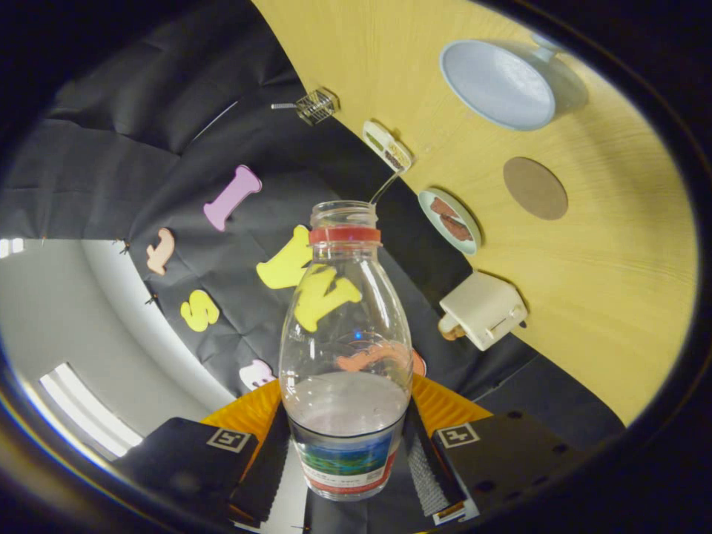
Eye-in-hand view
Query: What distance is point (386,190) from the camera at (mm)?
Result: Somewhere near 760 millimeters.
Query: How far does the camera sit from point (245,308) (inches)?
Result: Point (245,308) sits about 33.0 inches away.
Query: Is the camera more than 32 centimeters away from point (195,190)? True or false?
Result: True
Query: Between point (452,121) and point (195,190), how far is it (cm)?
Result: About 97.6 centimeters, straight-line.
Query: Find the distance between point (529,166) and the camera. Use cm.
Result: It's 19.6 centimeters away.
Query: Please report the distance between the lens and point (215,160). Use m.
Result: Estimated at 0.769 meters.
